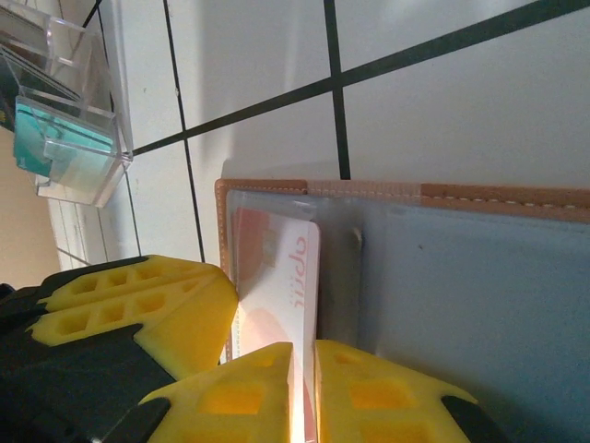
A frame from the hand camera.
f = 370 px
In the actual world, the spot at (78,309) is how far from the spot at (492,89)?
About 13.5 cm.
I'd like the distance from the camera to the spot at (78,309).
About 12.2 cm.
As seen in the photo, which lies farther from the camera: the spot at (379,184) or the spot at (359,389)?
The spot at (379,184).
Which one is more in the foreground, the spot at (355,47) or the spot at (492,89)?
The spot at (492,89).
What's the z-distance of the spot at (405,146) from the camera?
About 9.0 cm.
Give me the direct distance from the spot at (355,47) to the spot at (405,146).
About 3.0 cm.
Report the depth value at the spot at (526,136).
About 7.0 cm.
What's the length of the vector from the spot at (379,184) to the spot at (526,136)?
About 3.6 cm.
